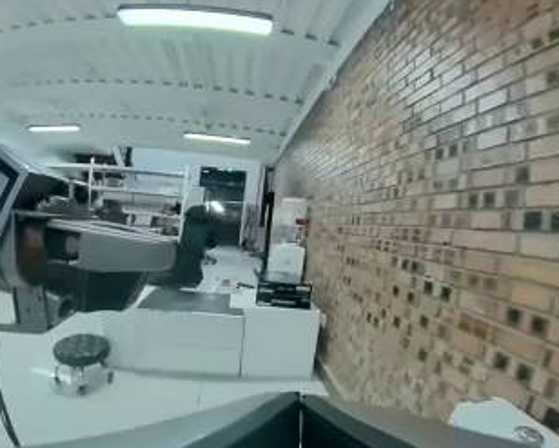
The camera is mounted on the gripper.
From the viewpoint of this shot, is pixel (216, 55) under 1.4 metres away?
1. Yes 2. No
2
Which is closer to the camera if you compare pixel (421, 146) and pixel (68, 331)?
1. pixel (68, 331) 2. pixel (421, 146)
2
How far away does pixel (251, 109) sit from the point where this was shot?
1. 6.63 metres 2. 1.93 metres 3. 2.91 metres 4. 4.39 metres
4
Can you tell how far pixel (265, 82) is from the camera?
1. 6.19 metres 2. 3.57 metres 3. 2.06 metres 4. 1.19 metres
2
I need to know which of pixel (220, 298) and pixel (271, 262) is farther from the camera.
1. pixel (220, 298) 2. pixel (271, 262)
2
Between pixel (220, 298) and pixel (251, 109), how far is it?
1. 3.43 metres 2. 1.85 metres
1
